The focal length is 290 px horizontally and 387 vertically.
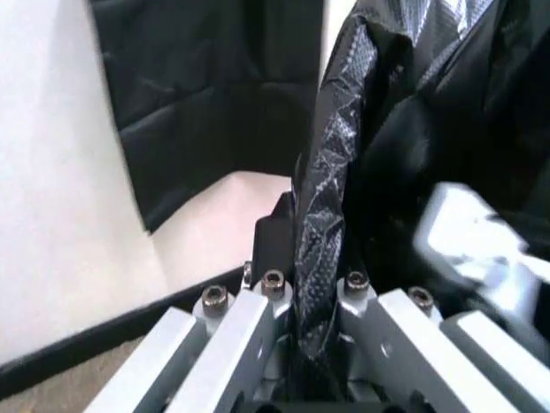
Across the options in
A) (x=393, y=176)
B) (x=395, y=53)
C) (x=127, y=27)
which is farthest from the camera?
(x=127, y=27)

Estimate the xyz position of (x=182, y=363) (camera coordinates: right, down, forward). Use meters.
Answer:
(-0.025, 0.031, 0.075)

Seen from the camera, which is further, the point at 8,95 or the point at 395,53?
the point at 8,95

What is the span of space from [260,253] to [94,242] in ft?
1.36

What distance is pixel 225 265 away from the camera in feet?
1.84

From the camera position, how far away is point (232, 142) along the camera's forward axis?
1.494 ft

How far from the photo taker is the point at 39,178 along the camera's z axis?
357mm

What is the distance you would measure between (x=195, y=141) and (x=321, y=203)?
13.52 inches

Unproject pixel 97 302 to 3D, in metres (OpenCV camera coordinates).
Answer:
(-0.296, 0.120, 0.471)

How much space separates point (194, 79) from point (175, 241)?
0.21 m

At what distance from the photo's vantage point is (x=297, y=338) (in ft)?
0.30

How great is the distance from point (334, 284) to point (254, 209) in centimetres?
44.7

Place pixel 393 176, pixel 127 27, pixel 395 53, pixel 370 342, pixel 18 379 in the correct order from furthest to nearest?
pixel 18 379 > pixel 127 27 > pixel 393 176 > pixel 395 53 > pixel 370 342

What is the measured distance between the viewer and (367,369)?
0.09 m

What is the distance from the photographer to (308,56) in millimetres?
401

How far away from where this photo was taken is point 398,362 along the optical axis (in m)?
0.07

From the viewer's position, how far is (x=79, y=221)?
0.40 m

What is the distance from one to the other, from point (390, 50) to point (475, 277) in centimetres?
8.5

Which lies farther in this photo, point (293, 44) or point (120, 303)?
point (120, 303)

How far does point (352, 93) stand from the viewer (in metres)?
0.10

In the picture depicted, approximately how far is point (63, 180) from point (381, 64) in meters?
0.41

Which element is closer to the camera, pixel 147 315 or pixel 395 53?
pixel 395 53

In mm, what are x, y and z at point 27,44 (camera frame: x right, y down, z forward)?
(-265, -130, 302)
